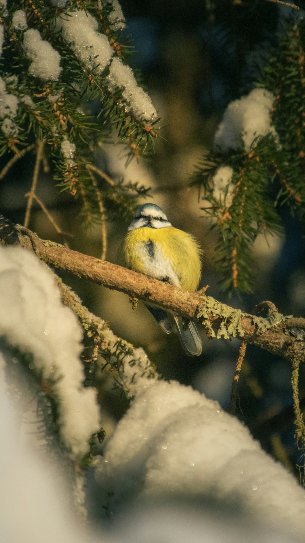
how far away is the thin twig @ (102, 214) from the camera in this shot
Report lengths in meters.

0.388 m

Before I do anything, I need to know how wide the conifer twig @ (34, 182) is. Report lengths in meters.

0.003 m

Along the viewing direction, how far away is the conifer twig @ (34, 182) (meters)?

0.369 m

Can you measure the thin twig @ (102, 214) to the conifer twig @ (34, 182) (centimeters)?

5.5 cm

